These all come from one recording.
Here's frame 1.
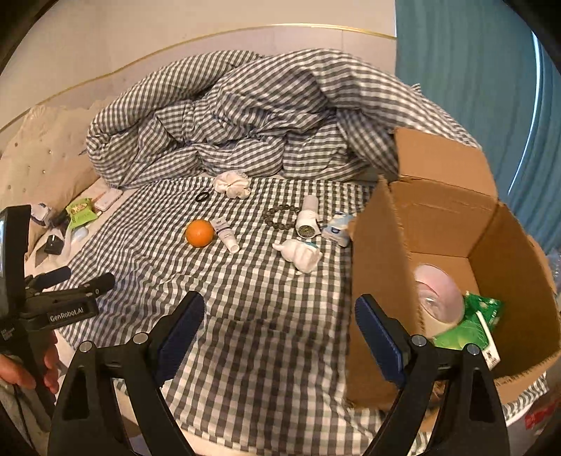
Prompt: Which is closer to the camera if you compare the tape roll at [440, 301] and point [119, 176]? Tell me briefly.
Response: Should be the tape roll at [440, 301].

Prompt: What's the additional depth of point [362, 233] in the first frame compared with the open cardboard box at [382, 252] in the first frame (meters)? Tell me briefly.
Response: 0.075 m behind.

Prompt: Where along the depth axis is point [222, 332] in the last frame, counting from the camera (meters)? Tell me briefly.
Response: Somewhere near 0.266 m.

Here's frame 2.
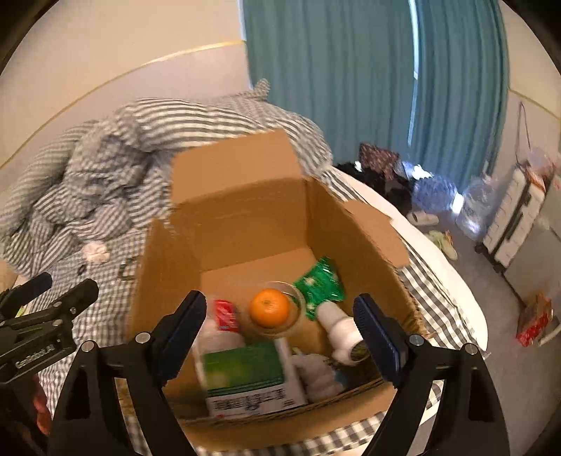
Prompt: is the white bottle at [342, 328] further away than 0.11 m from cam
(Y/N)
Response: Y.

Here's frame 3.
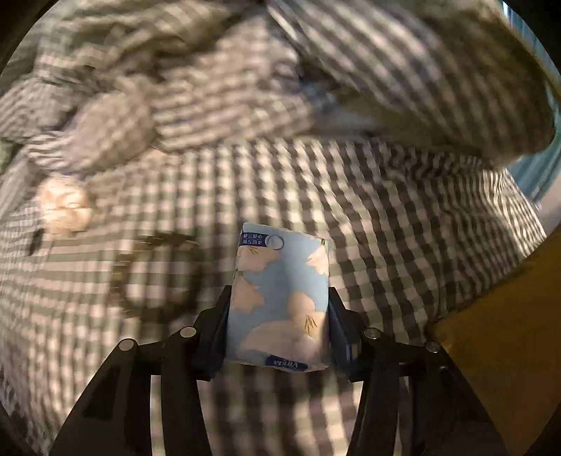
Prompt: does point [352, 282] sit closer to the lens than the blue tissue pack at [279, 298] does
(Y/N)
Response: N.

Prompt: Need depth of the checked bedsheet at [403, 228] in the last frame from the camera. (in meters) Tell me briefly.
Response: Approximately 0.159 m.

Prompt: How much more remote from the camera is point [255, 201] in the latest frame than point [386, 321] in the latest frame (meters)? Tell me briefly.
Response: 0.048 m more distance.

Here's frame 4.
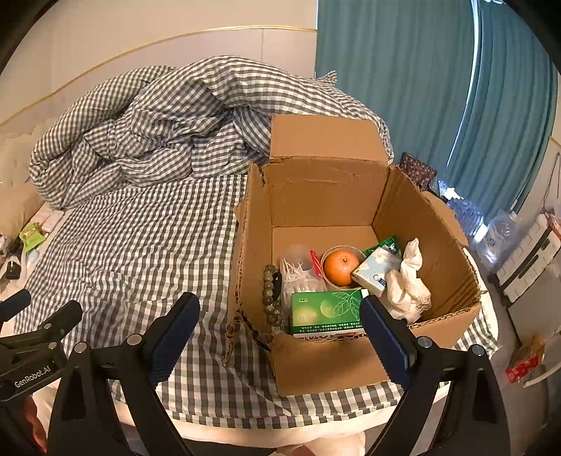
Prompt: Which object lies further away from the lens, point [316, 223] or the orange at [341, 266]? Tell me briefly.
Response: Point [316, 223], by depth.

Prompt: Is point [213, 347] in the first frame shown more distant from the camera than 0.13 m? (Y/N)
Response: Y.

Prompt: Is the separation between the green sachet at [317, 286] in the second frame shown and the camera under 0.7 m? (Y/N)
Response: Y.

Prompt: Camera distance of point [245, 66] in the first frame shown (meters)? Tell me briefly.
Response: Somewhere near 0.400 m.

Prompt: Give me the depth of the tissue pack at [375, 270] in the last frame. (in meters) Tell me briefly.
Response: 0.285 m from the camera.

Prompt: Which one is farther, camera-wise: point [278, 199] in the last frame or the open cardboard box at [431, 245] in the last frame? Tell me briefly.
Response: Point [278, 199] in the last frame is further away.

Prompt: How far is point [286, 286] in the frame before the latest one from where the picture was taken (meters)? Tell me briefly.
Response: Maybe 0.095 m.

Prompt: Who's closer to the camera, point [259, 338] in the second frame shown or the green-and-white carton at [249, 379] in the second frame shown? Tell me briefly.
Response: Closer: the green-and-white carton at [249, 379] in the second frame shown

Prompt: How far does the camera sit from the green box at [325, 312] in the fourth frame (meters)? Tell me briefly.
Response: Roughly 0.214 m.

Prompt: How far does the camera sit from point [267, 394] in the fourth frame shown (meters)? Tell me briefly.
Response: The depth is 0.206 m.

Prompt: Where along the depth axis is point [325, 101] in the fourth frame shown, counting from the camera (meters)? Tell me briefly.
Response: The camera is 0.369 m from point [325, 101] in the fourth frame shown.

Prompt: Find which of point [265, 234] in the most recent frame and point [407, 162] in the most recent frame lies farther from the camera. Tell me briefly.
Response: That's point [407, 162] in the most recent frame.

